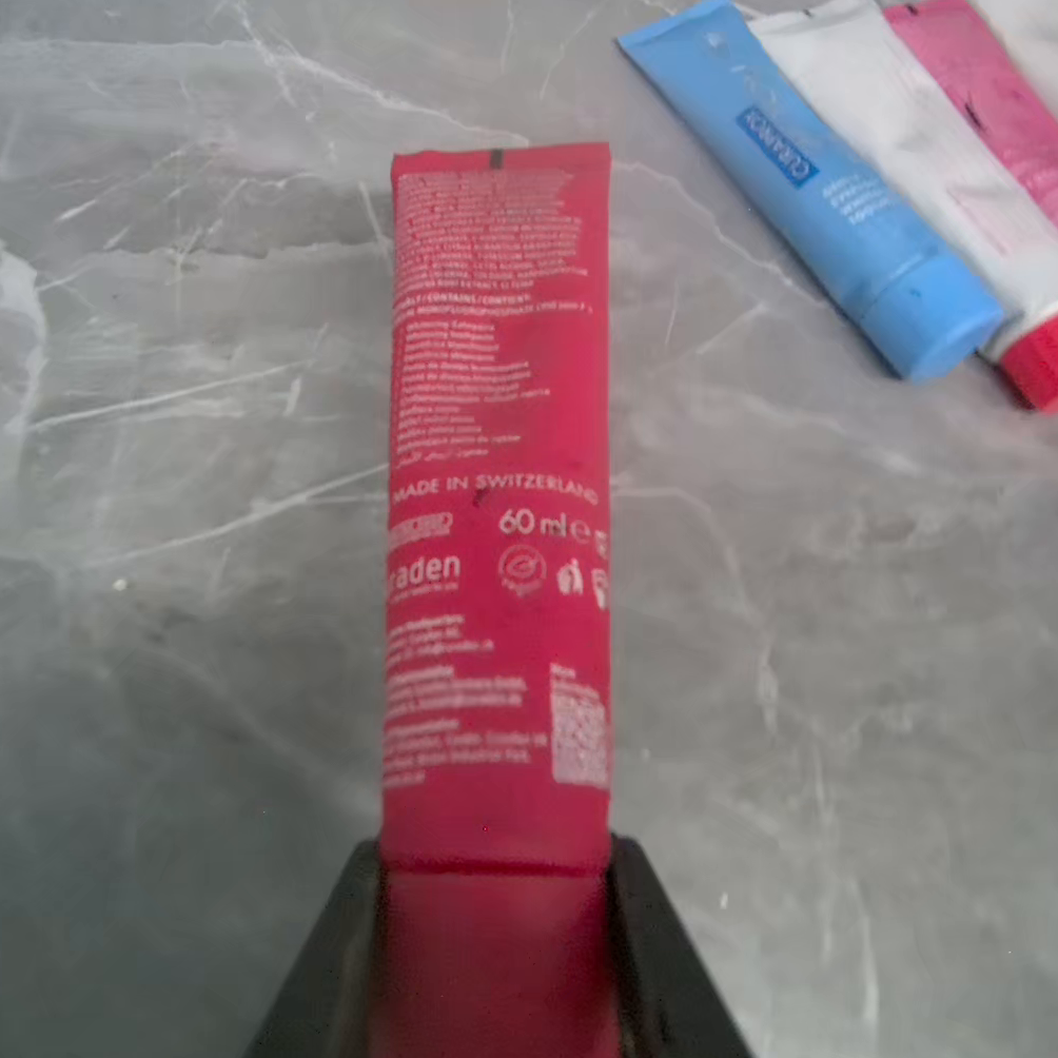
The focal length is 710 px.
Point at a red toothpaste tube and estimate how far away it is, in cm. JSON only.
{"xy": [495, 999], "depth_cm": 7.8}
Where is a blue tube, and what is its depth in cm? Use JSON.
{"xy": [896, 278], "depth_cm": 19.8}
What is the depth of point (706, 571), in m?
0.18
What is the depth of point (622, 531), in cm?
18.6
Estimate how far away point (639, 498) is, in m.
0.19
